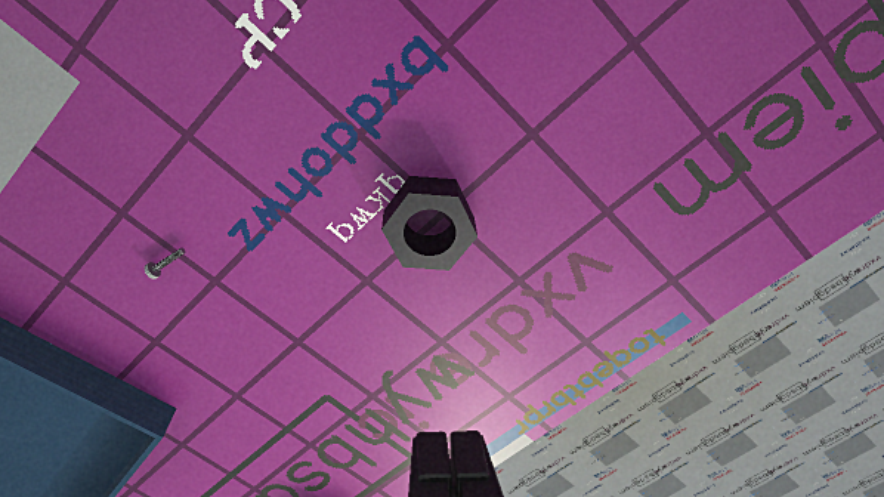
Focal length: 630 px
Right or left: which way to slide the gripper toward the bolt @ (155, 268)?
left
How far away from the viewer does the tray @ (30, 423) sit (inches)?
about 12.2 inches
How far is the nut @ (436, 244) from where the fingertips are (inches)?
about 4.8 inches
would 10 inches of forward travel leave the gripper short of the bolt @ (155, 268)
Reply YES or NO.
NO
